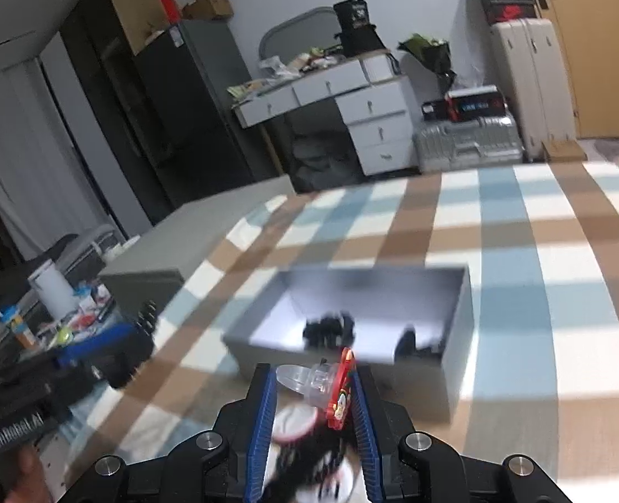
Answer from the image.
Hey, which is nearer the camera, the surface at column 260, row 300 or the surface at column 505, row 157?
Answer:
The surface at column 260, row 300
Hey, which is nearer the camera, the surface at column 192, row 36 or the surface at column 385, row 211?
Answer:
The surface at column 385, row 211
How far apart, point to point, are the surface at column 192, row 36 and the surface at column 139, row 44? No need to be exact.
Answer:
Approx. 57 cm
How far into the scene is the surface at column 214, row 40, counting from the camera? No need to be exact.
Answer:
Approx. 189 cm
